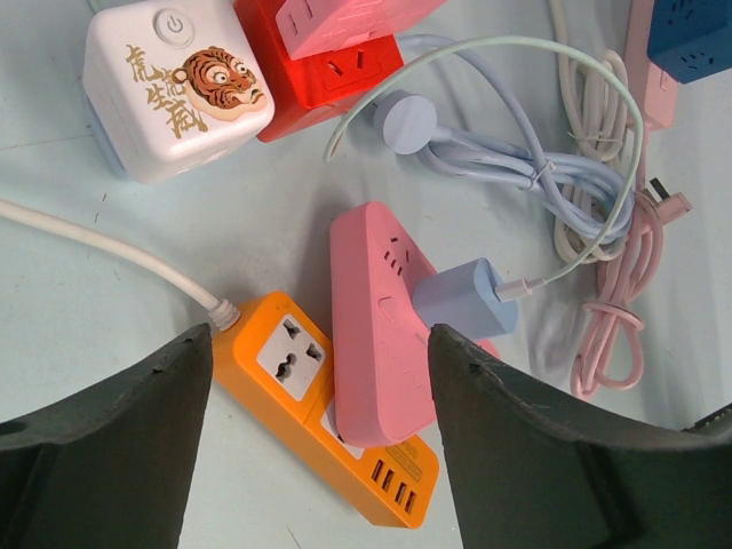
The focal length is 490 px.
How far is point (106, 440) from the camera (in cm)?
7.7
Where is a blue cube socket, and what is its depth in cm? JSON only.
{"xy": [710, 37], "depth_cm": 37.9}
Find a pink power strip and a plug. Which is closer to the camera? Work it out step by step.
Pink power strip: pixel (380, 263), depth ≈ 27.4 cm
Plug: pixel (319, 85), depth ≈ 20.7 cm
Depths: 20.7 < 27.4
Closer: plug
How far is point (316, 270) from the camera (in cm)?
30.2
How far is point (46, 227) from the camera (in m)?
0.229
